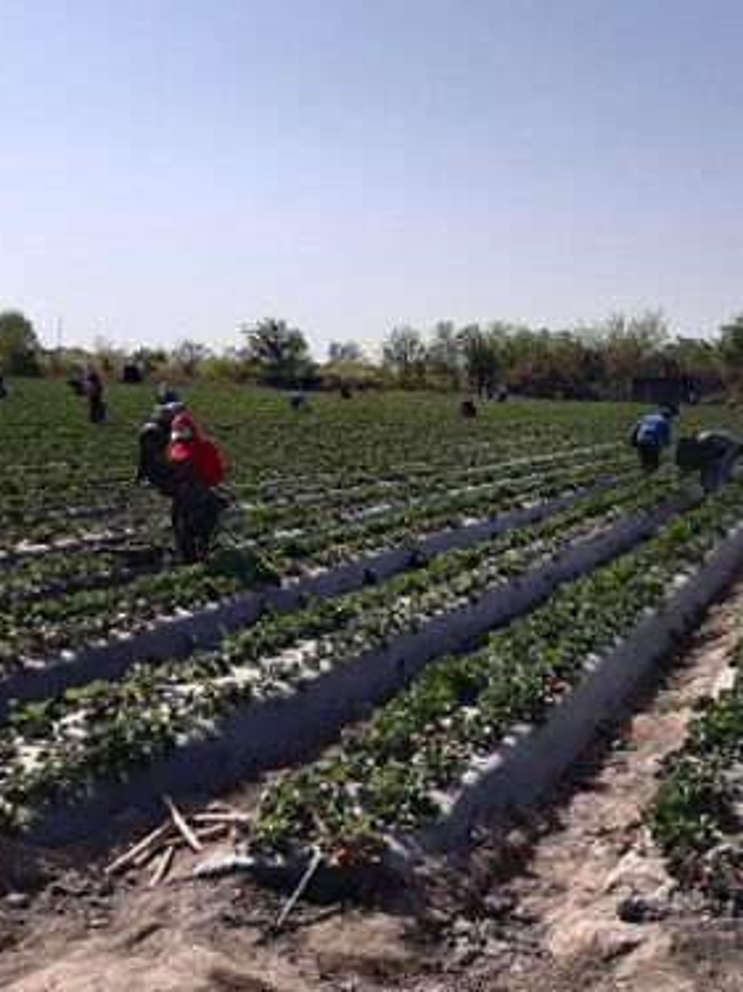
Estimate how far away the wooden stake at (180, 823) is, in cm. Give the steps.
Endpoints: (163, 797), (201, 850)
Actual size ≈ 37.2 cm
Size in pixels = √((201 − 163)² + (850 − 797)²) = 65 px
Focal length ≈ 1240 px
Distance = focal length × actual size / size in pixels = 1240 × 37.2 / 65 = 709.7 cm
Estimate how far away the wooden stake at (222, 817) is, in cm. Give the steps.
Endpoints: (186, 818), (251, 818)
Actual size ≈ 37.6 cm
Size in pixels = 251 − 186 = 65 px
Distance = focal length × actual size / size in pixels = 1240 × 37.6 / 65 = 717.3 cm
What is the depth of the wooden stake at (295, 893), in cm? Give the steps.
Endpoints: (321, 848), (278, 927)
Actual size ≈ 44.0 cm
Size in pixels = √((321 − 278)² + (927 − 848)²) = 90 px
Distance = focal length × actual size / size in pixels = 1240 × 44.0 / 90 = 606.2 cm
